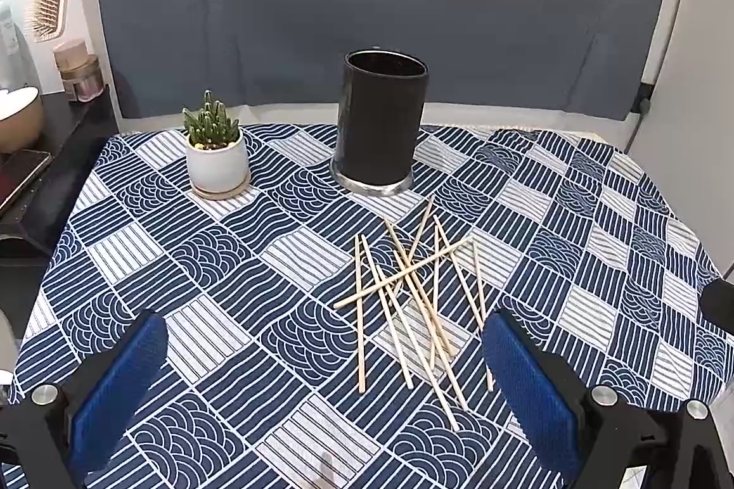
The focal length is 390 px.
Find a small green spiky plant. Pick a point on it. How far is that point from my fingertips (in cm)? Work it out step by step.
Where the fingertips would meet: at (321, 305), depth: about 13.1 cm
Small green spiky plant: at (209, 127), depth: about 43.7 cm
Forward = object depth - fingertip depth = 43.7 - 13.1 = 30.6 cm
Right of the fingertips: about -13.1 cm
Down from the fingertips: about -12.4 cm
Distance = sqrt(forward^2 + right^2 + down^2) = sqrt(30.6^2 + (-13.1)^2 + (-12.4)^2) = 35.5 cm
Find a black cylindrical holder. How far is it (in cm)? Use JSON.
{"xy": [385, 83], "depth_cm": 41.4}
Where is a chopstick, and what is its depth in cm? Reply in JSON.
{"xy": [371, 264], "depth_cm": 41.3}
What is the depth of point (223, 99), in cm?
65.4
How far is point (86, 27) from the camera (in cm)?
52.4
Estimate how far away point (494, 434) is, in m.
0.270
